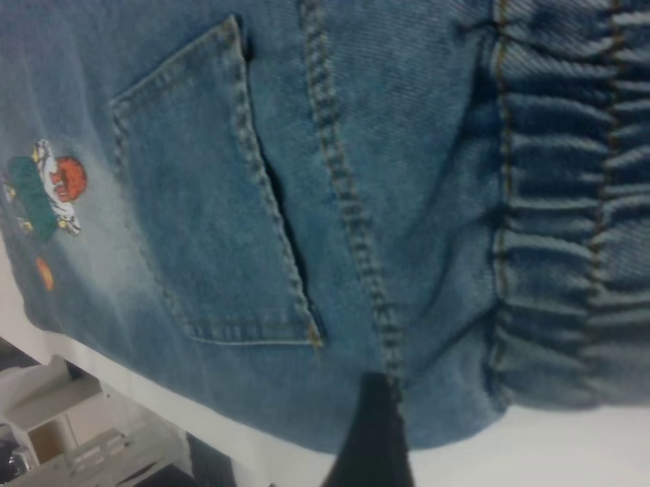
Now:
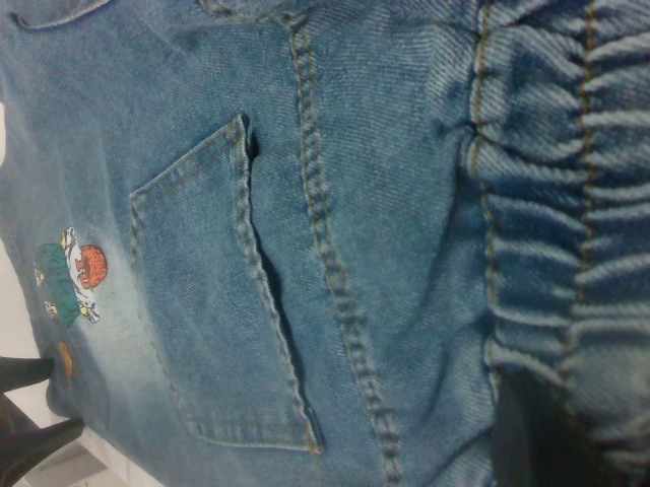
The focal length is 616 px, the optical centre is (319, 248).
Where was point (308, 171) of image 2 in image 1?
[314, 76]
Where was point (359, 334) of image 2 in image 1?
[364, 235]
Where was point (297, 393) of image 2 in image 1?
[300, 292]
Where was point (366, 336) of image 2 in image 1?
[371, 237]
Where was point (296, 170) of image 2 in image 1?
[300, 75]
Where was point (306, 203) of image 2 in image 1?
[311, 109]
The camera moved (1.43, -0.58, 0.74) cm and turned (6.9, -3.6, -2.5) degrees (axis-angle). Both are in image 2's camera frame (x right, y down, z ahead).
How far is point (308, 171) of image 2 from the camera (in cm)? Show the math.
Match in image 1: (314, 76)
Lens distortion: small
Corrected for the turn = (314, 76) rotated by (-6.9, 3.6, 2.5) degrees = (358, 154)
Parallax in x = 358 - 308 = 50 px
Pixels from centre = 358 - 319 = 39 px
Depth = (focal length · move right - pixels from centre · move ahead) / parallax = (616 · 1.43 - 39 · 0.74) / 50 = (880.88 - 28.86) / 50 = 852.02 / 50 = 17.0 cm
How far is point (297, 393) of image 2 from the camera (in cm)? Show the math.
Match in image 1: (300, 292)
Lens distortion: small
Corrected for the turn = (300, 292) rotated by (-6.9, 3.6, 2.5) degrees = (335, 368)
Parallax in x = 335 - 297 = 38 px
Pixels from centre = 335 - 319 = 16 px
Depth = (focal length · move right - pixels from centre · move ahead) / parallax = (616 · 1.43 - 16 · 0.74) / 38 = (880.88 - 11.84) / 38 = 869.04 / 38 = 22.9 cm
